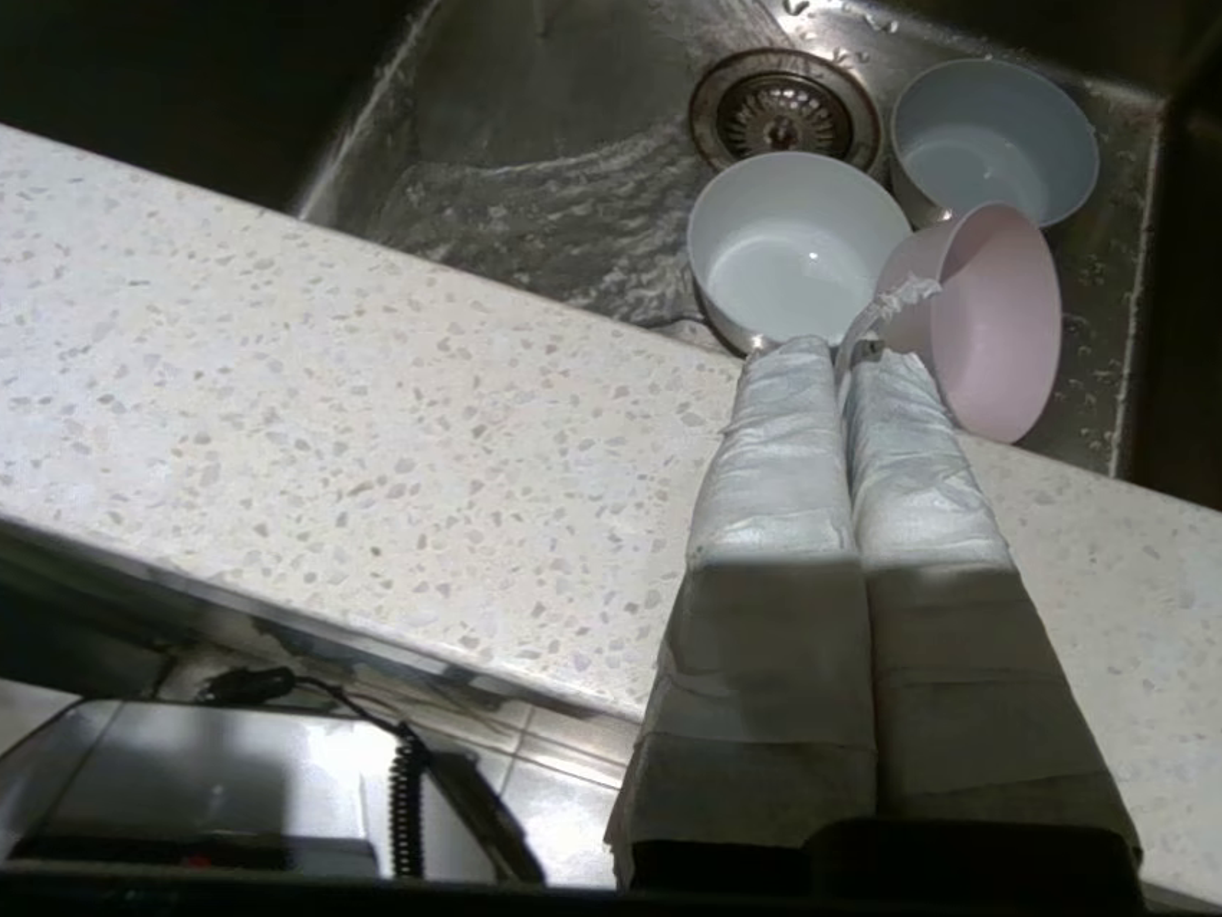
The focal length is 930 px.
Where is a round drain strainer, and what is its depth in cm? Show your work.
Pixel: (775, 104)
Endpoints: (690, 107), (874, 109)
Span in the image = sqrt((874 - 690)^2 + (109 - 107)^2) = 184 px
Physical span: about 11.6 cm
Distance from the camera = focal length * physical span / span in the image = 930 * 11.6 / 184 = 58.6 cm
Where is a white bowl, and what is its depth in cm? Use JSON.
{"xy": [801, 229], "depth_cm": 54.2}
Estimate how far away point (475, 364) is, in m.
0.25
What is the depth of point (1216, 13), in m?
0.55
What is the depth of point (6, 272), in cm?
23.8
